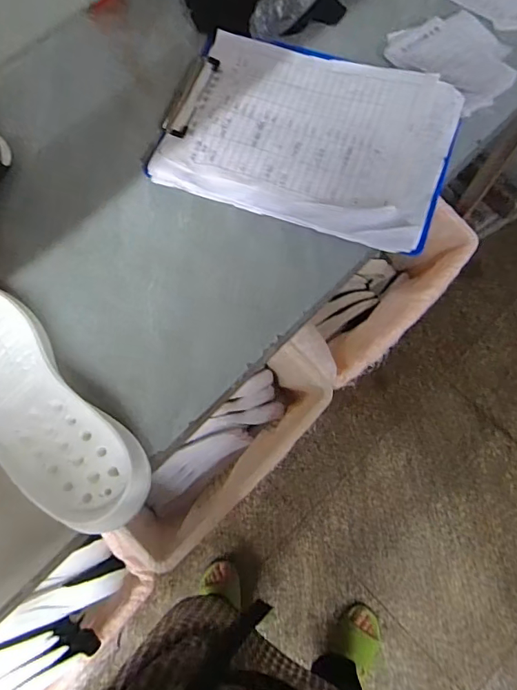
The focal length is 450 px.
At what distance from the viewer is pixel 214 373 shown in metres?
0.43

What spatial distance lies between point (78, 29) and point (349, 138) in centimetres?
35.3

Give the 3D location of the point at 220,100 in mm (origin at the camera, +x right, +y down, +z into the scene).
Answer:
(-43, -279, 514)

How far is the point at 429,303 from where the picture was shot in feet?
3.03

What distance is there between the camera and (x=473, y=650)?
1.17m

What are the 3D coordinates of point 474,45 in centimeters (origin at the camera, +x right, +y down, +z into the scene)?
(24.8, -34.3, 51.2)

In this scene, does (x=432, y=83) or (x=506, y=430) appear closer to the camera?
(x=432, y=83)

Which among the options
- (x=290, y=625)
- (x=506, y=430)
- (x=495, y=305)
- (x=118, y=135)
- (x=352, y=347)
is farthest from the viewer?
(x=495, y=305)

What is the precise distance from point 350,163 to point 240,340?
230mm

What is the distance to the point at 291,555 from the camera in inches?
49.75

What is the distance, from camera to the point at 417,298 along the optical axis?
0.90 m

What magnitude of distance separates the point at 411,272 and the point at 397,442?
515 millimetres

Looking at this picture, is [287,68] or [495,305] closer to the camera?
[287,68]

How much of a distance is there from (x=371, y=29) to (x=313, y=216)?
0.888 feet

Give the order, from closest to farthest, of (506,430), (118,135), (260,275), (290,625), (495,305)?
(260,275) → (118,135) → (290,625) → (506,430) → (495,305)

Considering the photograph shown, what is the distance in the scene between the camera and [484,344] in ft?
4.55

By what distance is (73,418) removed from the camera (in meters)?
0.40

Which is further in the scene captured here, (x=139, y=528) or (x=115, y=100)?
(x=139, y=528)

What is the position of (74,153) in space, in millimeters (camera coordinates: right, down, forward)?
(-203, -212, 503)

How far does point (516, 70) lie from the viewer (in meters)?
0.52

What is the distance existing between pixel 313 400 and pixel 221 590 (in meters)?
0.69

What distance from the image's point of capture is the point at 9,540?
393 millimetres

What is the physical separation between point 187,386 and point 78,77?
39.7 cm
